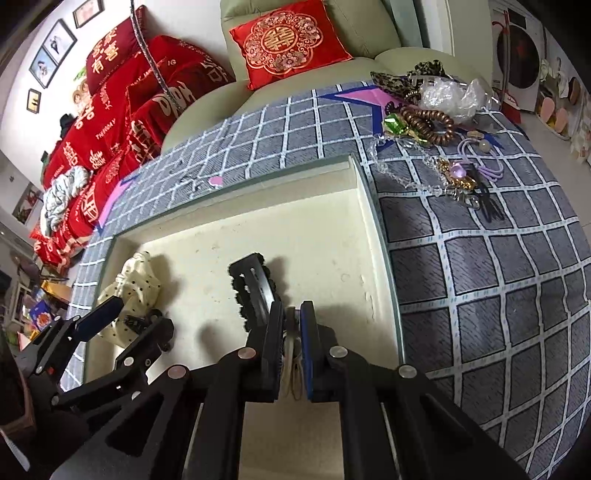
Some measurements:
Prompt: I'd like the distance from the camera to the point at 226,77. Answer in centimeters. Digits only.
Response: 109.7

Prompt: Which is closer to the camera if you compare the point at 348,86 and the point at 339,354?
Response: point at 339,354

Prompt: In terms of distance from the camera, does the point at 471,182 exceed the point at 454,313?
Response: yes

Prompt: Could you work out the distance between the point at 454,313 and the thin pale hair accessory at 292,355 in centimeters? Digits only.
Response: 10.0

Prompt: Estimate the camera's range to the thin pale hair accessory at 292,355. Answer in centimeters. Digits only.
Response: 12.1

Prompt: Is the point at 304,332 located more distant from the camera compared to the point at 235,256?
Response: no

